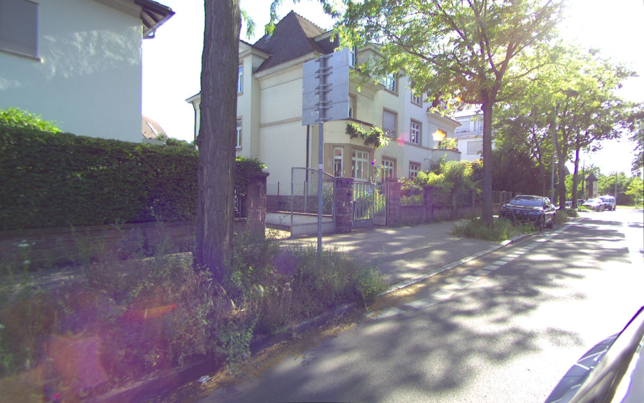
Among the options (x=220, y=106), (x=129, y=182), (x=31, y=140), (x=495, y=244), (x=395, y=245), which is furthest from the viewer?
(x=495, y=244)

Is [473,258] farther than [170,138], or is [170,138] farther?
[170,138]

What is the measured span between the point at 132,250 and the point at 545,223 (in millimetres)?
17170

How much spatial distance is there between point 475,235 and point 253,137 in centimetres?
1316

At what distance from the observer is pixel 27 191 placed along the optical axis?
515 cm

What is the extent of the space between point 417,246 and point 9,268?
8.43 m

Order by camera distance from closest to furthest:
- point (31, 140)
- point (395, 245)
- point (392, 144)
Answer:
point (31, 140) → point (395, 245) → point (392, 144)

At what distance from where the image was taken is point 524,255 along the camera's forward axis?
8.67m

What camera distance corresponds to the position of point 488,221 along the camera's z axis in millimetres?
12783

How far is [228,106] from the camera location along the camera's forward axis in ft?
12.9

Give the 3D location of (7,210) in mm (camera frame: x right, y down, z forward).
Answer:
(-4690, 190, 5029)

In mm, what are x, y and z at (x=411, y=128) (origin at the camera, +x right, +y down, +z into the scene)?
(7101, -5024, 25268)

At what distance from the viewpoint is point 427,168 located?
2757 centimetres

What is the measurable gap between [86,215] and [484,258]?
8565 mm

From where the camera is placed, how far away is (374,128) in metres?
19.1

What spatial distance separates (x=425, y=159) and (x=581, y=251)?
18.5 metres

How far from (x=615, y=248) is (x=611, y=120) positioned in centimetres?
2921

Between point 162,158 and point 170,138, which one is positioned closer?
point 162,158

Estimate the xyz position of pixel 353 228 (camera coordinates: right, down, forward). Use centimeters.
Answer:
(130, 107, 1215)

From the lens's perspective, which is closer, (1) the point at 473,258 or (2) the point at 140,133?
(1) the point at 473,258

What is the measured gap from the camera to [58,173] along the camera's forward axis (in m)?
5.39

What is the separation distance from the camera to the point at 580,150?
3908cm

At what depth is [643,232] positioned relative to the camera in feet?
47.9
